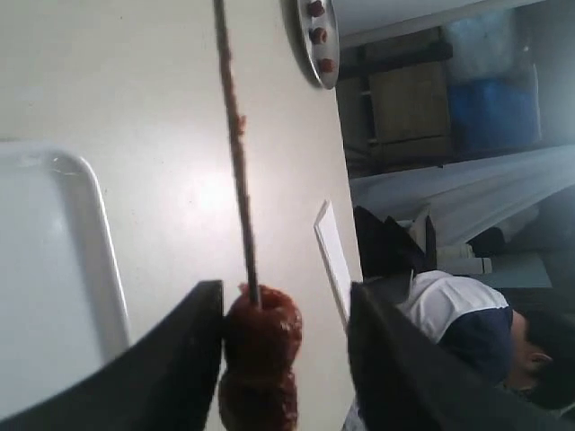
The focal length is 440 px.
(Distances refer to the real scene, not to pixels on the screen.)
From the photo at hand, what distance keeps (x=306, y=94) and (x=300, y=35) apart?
85mm

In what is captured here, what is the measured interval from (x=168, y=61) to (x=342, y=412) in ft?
1.802

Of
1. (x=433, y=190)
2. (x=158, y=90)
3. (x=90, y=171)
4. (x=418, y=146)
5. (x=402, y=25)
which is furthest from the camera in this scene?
(x=418, y=146)

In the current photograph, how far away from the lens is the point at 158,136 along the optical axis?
0.337 metres

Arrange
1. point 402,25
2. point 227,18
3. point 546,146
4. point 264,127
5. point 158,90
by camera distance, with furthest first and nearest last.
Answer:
point 546,146 → point 402,25 → point 264,127 → point 227,18 → point 158,90

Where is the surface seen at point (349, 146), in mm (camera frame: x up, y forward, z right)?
(278, 2533, 366)

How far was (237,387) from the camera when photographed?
0.363 ft

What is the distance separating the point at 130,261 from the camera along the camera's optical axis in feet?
0.980

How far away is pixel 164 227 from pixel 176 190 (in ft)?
0.107

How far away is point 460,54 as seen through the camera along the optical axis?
3.101m

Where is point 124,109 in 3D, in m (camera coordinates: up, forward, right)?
(0.059, 0.307, -0.112)

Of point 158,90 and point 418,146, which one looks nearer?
point 158,90

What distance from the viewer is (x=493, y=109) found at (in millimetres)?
3008

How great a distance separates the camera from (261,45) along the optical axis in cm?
52.1

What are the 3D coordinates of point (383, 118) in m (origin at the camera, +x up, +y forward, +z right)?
(0.598, 3.427, 0.751)

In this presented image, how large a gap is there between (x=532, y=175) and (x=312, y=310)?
5.079 ft

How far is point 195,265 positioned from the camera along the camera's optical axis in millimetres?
364

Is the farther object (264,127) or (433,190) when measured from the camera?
(433,190)

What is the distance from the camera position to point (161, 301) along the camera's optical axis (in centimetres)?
32.3

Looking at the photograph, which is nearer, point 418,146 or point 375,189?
point 375,189

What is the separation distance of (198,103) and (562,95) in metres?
3.056

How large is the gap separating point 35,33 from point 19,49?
0.052 ft

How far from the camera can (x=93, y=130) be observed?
280mm
